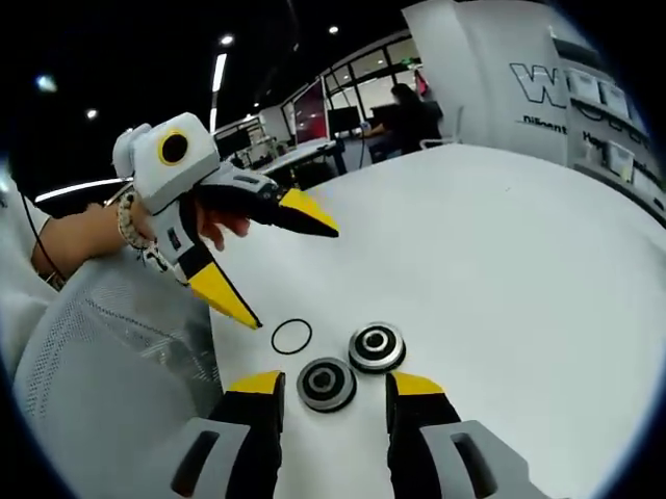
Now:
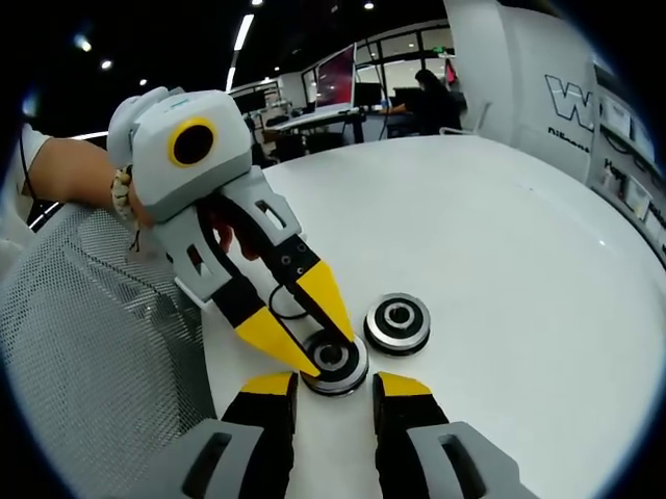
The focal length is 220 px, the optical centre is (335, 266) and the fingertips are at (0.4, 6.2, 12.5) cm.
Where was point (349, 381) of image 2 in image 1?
[340, 399]
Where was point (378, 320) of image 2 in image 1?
[358, 348]
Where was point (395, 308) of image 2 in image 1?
[371, 335]
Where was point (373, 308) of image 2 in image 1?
[353, 338]
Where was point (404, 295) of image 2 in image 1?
[379, 323]
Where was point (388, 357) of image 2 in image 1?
[370, 376]
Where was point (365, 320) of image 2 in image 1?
[349, 349]
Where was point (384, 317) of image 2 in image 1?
[362, 345]
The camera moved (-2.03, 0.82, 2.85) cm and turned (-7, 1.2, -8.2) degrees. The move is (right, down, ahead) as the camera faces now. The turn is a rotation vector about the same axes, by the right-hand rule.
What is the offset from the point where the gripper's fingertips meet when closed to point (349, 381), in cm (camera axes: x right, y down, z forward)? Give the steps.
Same point in image 1: (340, 399)
Lens distortion: too large to triangulate
Depth by eye ≈ 10.7 cm
Right of the camera ≈ 0.7 cm
Down from the camera ≈ 6.2 cm
Offset = (right, down, depth) - fingertips = (0.7, 6.2, 10.7) - (0.4, 6.2, 12.5) = (0.3, 0.0, -1.8) cm
Is that point where the fingertips would close? yes
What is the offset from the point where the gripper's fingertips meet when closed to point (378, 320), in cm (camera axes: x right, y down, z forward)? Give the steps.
Same point in image 1: (358, 348)
Lens distortion: small
Corrected for the turn = (358, 348) rotated by (7, -1.2, 8.2) degrees = (343, 321)
Disparity in x = 343 - 378 = -35 px
Pixels from centre = 343 - 335 = 8 px
Depth = (focal length · move right - pixels from centre · move ahead) / disparity = (220 · (-2.03) - 8 · 2.85) / (-35) = (-446.6 - 22.8) / (-35) = -469.4 / (-35) = 13.4 cm
Right of the camera = (x - centre x) · depth / focal length = (378 - 335) · 13.4 / 220 = 2.6 cm
Down from the camera = (y - centre y) · depth / focal length = (320 - 266) · 13.4 / 220 = 3.3 cm
Offset = (right, down, depth) - fingertips = (2.6, 3.3, 13.4) - (0.4, 6.2, 12.5) = (2.2, -2.9, 0.9) cm
Is that point where the fingertips would close? no
